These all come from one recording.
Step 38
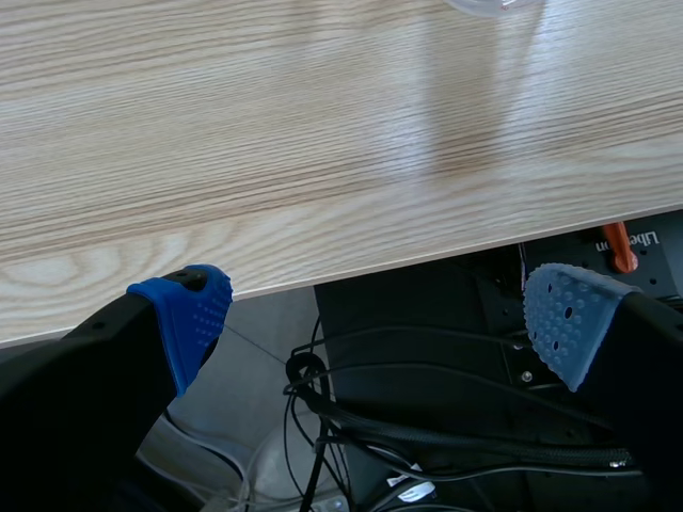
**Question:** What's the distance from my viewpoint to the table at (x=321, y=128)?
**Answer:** 204 millimetres

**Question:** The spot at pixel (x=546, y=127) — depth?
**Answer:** 203 millimetres

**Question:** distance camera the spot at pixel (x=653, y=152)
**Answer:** 200 millimetres

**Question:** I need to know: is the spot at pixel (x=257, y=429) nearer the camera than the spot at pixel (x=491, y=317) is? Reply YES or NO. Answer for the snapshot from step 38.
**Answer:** NO

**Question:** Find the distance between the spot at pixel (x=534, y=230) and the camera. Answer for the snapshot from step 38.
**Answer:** 194 millimetres

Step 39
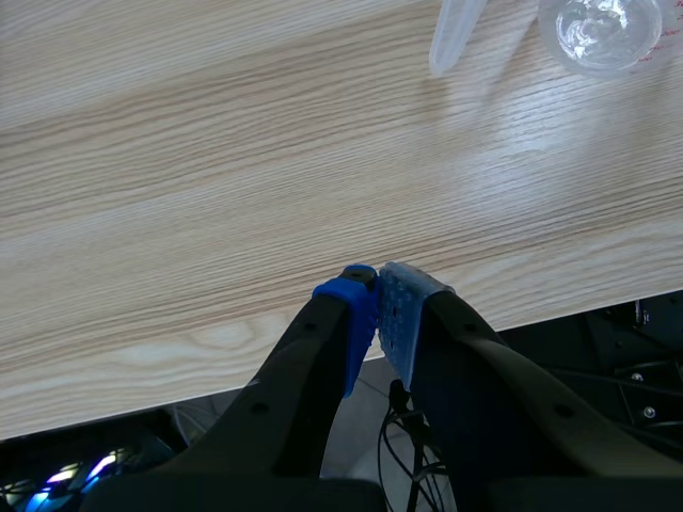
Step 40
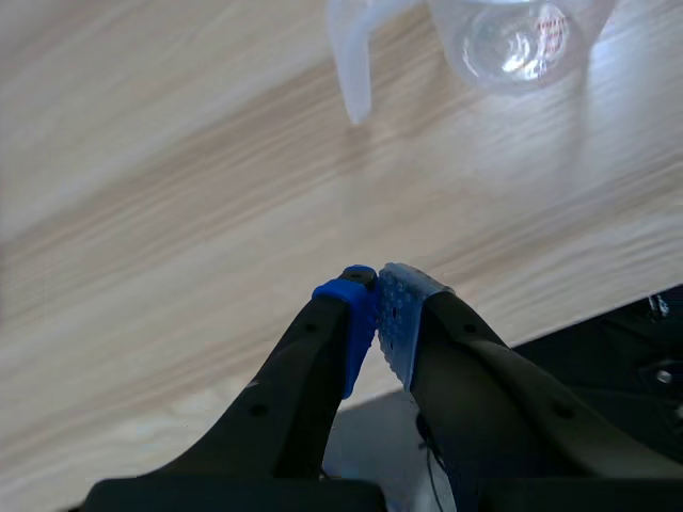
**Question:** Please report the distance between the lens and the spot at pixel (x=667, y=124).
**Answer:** 194 millimetres

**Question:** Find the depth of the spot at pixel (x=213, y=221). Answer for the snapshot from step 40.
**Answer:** 264 millimetres

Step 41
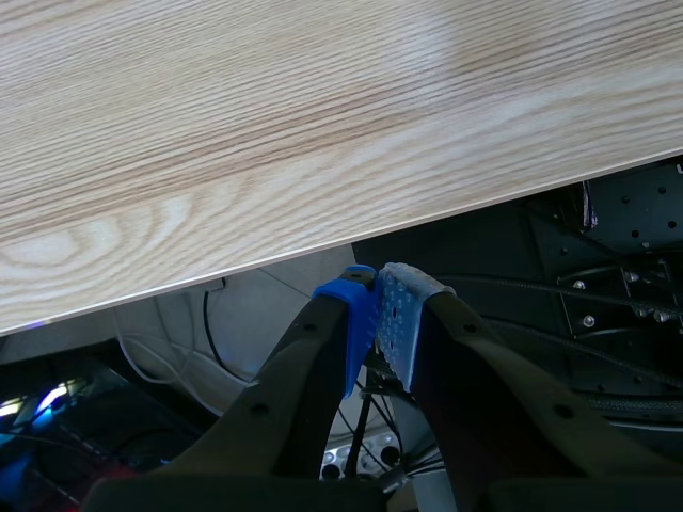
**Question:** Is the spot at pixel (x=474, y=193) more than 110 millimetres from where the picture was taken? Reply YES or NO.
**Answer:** YES

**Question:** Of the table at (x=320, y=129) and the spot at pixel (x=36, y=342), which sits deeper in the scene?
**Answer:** the spot at pixel (x=36, y=342)

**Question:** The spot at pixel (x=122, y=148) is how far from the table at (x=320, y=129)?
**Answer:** 83 millimetres

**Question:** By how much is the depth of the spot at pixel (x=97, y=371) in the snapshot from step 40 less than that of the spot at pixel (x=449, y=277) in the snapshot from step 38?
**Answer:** 146 millimetres

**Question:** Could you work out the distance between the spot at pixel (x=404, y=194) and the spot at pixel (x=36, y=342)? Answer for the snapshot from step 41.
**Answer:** 1126 millimetres

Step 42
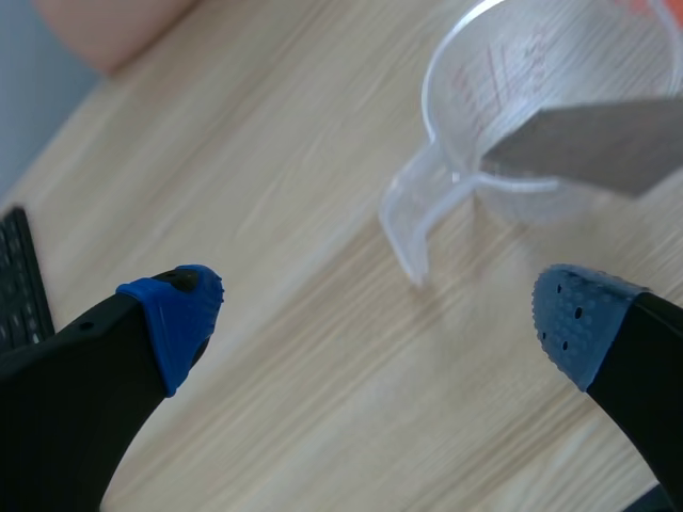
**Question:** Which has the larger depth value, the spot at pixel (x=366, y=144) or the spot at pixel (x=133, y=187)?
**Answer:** the spot at pixel (x=133, y=187)

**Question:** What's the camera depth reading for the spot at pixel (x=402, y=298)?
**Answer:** 259 millimetres

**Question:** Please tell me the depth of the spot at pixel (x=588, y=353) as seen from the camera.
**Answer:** 91 millimetres

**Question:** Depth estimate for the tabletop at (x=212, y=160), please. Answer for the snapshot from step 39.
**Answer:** 253 millimetres

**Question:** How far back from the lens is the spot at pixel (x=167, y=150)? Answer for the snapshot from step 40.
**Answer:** 289 millimetres

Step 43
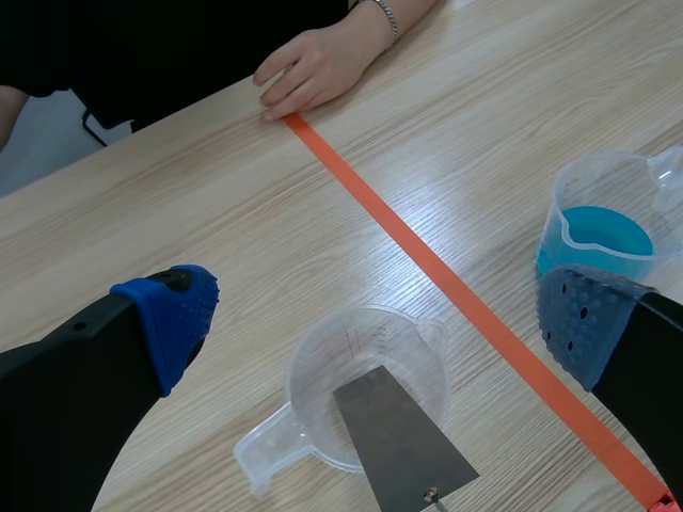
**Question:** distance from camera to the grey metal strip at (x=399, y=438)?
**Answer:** 217 millimetres

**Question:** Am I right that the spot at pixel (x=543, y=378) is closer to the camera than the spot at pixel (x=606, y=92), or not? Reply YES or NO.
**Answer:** YES

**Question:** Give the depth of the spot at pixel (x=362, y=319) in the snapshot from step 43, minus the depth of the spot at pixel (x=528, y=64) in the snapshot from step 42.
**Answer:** 53 millimetres

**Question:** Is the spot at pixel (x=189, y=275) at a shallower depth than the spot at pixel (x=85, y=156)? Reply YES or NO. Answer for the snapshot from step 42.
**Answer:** YES

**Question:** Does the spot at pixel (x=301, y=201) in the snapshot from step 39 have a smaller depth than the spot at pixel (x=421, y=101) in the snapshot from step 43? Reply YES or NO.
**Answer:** YES

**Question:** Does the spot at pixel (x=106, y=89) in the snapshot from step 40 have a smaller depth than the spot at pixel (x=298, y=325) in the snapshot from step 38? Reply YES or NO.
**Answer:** YES

